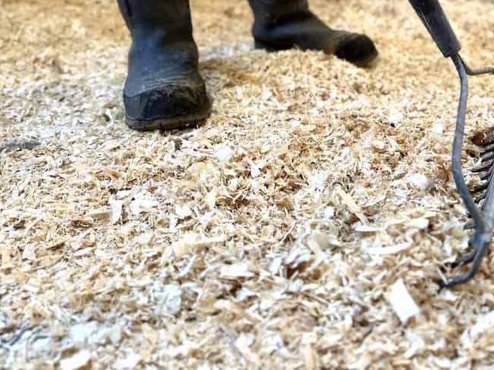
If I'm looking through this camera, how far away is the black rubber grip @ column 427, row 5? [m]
0.918
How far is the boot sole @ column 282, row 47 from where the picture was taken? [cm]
133.7
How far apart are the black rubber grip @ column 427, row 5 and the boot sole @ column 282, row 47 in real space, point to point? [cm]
47.5
